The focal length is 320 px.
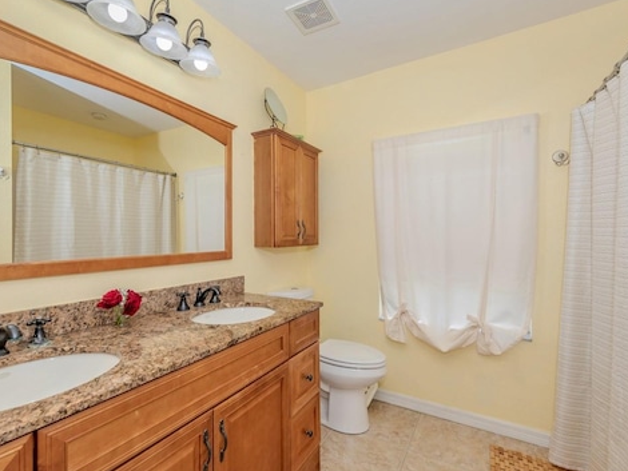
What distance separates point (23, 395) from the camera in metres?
0.81

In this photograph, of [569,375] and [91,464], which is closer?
[91,464]

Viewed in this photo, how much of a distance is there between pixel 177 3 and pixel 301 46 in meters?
0.79

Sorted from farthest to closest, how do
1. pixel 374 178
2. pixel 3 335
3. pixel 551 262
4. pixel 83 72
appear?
pixel 374 178
pixel 551 262
pixel 83 72
pixel 3 335

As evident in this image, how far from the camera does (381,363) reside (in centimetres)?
198

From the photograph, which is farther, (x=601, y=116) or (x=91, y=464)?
(x=601, y=116)

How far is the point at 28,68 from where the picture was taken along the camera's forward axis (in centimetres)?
106

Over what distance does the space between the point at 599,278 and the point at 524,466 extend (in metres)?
1.08

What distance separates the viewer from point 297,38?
205 cm

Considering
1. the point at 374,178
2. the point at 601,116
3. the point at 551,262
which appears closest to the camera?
the point at 601,116

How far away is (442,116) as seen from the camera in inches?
89.3

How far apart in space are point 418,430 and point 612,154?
184 centimetres

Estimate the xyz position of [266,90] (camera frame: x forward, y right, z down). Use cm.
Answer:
(218, -33, -97)

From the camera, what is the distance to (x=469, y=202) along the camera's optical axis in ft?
7.02

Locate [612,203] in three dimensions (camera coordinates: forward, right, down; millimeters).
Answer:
(1581, 1351, -139)

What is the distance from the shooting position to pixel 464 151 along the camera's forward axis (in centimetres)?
216

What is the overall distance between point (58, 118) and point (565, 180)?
8.24ft

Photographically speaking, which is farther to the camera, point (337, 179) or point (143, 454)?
point (337, 179)

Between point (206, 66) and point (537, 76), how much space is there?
1894 millimetres

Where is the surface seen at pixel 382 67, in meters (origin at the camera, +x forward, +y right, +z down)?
(2.44, 0.49, -1.21)

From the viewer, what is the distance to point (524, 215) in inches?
79.0

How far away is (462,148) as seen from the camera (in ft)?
7.09

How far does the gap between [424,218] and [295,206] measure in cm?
88
